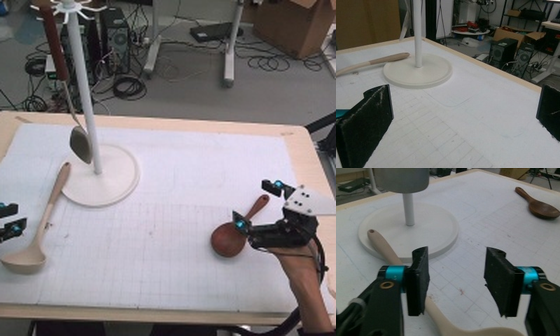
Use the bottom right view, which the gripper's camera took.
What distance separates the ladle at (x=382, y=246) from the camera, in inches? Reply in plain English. The ladle at (x=382, y=246) has a depth from the camera of 9.6 inches.
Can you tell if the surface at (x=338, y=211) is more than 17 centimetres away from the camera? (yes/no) yes
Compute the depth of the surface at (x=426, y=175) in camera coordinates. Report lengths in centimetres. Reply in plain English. Looking through the camera, the surface at (x=426, y=175) is about 23.0 centimetres away.
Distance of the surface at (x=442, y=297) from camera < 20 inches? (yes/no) yes
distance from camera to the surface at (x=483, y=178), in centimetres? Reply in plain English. Looking through the camera, the surface at (x=483, y=178) is about 62.9 centimetres away.
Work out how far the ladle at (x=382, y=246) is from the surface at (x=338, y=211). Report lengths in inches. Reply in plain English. The real-world distance between the ladle at (x=382, y=246) and the surface at (x=338, y=211) is approximately 8.8 inches.
